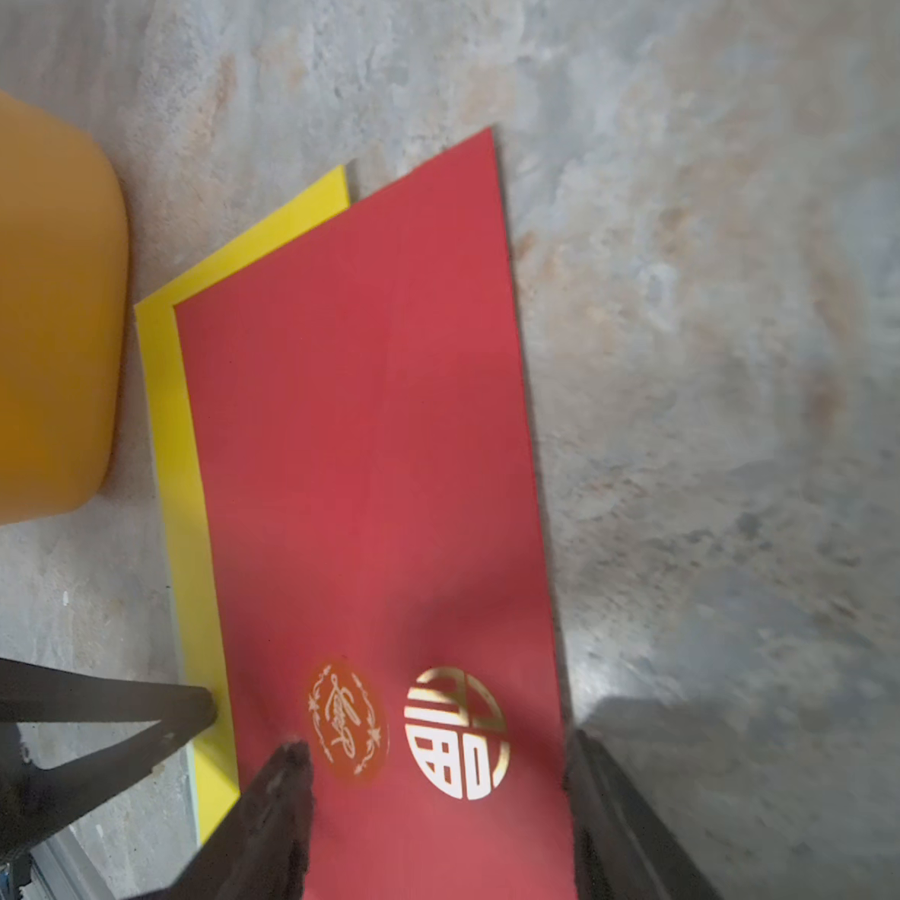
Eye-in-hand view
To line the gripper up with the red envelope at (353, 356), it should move 0.021 m to the left and 0.055 m up.
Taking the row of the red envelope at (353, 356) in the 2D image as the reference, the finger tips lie below it.
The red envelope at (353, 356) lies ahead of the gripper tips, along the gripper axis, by 0.061 m.
